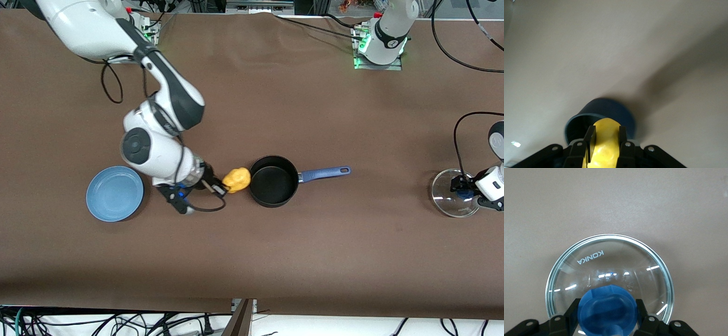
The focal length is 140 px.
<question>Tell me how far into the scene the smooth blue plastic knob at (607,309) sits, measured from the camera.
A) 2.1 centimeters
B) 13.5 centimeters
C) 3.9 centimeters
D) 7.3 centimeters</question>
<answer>B) 13.5 centimeters</answer>
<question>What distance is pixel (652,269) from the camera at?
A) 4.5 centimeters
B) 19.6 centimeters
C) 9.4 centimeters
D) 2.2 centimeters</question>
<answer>B) 19.6 centimeters</answer>
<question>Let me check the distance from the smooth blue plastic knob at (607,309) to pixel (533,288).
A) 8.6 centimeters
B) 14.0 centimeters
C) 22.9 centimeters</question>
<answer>B) 14.0 centimeters</answer>
